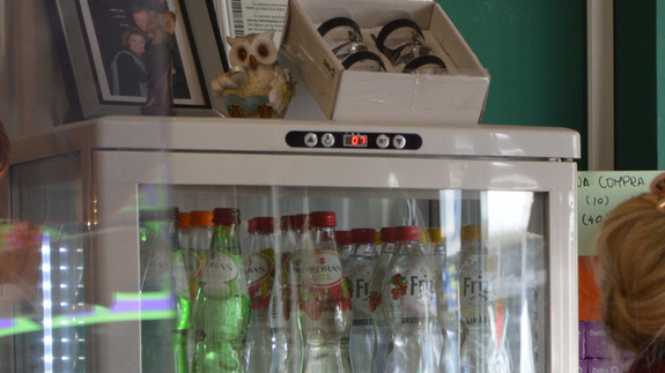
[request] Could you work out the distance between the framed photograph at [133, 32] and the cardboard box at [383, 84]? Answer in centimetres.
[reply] Somewhere around 30 cm.
